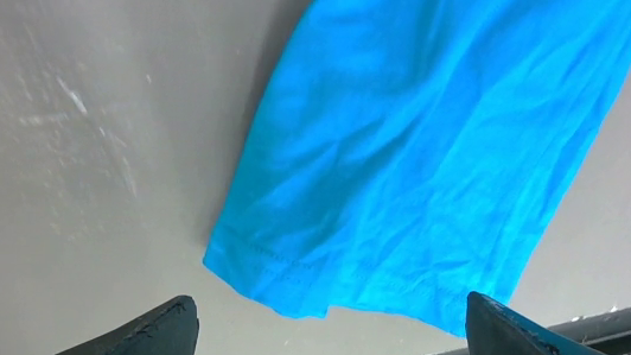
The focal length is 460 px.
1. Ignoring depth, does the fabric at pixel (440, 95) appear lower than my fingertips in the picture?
no
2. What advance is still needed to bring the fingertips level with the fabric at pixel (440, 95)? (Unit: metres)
about 0.086 m
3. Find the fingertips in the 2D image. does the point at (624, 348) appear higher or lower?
lower
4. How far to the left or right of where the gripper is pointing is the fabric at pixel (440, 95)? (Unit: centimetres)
4.5 cm to the right
